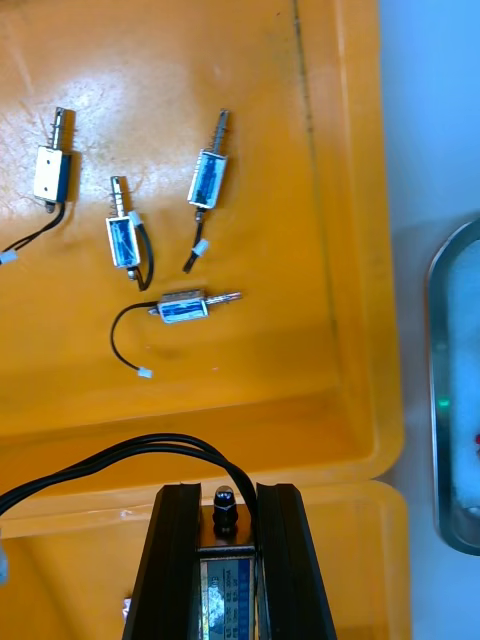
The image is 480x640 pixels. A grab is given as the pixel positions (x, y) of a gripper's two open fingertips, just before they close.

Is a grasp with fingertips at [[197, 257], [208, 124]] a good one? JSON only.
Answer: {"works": false, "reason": "blocked"}

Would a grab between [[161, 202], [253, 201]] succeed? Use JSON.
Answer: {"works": true}

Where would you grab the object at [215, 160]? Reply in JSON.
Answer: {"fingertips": [[174, 189], [235, 207]]}

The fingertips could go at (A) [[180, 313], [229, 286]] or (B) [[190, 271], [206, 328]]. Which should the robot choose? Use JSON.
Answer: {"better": "B", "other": "too_narrow"}

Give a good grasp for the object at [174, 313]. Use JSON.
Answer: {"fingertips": [[193, 271], [208, 327]]}

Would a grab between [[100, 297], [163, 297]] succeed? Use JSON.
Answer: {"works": false, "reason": "slips"}

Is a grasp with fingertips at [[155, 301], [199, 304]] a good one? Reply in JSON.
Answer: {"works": false, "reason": "misses"}

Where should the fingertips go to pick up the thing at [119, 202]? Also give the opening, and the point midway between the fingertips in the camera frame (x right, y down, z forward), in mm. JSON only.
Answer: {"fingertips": [[97, 236], [159, 234]], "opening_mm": 40, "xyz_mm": [-63, -47, 244]}

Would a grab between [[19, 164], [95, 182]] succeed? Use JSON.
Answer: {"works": true}

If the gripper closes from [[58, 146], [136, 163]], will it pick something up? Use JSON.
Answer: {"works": false, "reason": "finger_hits_object"}

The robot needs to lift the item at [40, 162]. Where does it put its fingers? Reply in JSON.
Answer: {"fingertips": [[27, 164], [87, 184]]}

